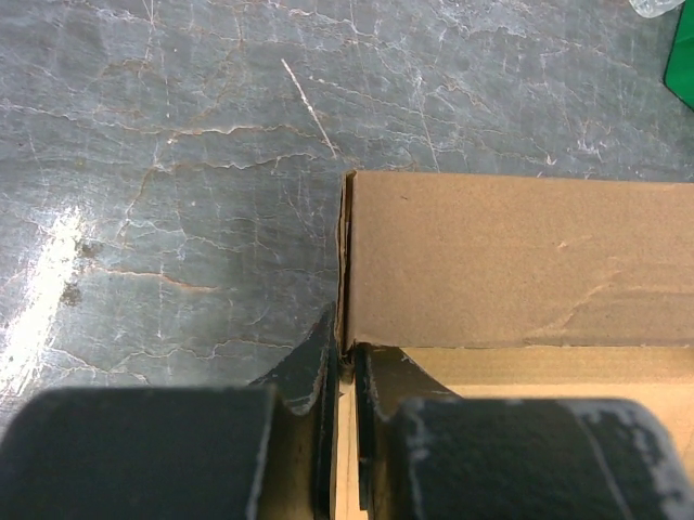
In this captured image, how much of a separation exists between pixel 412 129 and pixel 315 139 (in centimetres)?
7.7

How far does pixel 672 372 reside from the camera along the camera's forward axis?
19.6cm

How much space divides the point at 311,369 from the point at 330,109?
8.95 inches

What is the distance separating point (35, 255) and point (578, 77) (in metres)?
0.43

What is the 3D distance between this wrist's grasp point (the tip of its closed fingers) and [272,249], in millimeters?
133

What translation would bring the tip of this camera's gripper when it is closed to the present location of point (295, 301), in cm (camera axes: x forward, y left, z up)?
(12.9, 3.6, -0.7)

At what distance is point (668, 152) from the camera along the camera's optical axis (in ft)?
1.45

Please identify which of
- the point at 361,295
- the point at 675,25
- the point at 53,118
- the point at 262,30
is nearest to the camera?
the point at 361,295

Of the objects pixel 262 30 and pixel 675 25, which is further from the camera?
pixel 675 25

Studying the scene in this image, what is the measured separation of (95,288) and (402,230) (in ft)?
0.65

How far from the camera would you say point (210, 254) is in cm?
25.4

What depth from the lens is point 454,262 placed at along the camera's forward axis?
0.10 meters

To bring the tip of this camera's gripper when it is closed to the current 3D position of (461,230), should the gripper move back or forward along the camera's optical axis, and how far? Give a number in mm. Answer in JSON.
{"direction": "back", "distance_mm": 41}

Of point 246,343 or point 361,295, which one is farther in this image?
point 246,343

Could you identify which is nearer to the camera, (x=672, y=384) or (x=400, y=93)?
(x=672, y=384)

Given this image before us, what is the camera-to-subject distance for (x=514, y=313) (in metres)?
0.10

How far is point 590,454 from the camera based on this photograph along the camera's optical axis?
0.03m

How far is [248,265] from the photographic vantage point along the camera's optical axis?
0.26 metres

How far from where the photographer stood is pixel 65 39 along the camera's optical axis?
218 millimetres

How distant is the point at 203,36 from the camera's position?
24.6cm

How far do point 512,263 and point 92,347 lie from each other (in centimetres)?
22.7

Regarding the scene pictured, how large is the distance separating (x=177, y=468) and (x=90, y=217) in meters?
0.24

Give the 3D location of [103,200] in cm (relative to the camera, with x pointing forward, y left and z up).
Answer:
(23.0, 13.6, 3.3)

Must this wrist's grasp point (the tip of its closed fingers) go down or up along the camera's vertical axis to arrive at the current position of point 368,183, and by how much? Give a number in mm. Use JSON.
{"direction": "up", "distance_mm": 40}

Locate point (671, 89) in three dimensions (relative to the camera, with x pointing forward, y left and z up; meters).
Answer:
(0.434, -0.328, 0.177)

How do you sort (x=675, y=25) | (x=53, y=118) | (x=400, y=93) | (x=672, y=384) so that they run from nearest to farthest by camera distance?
(x=672, y=384) < (x=53, y=118) < (x=400, y=93) < (x=675, y=25)

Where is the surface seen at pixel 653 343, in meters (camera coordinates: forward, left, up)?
(0.097, -0.069, -0.019)
